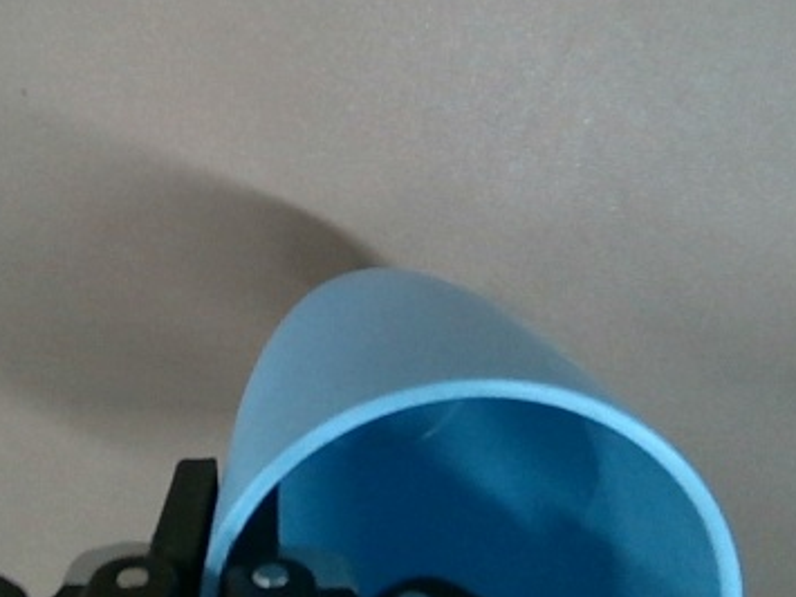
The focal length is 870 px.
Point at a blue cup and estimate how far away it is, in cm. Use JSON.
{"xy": [429, 438], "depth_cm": 22.8}
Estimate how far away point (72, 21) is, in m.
0.215
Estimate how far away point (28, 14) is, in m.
0.214
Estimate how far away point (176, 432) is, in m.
0.243
